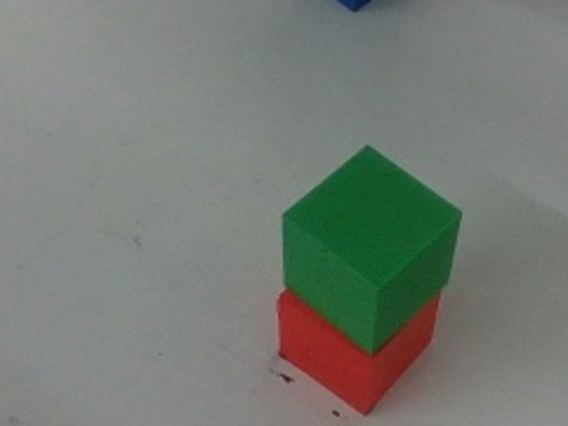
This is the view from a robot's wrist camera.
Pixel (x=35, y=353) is 0 centimeters above the tabletop.
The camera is 42 centimeters above the tabletop.
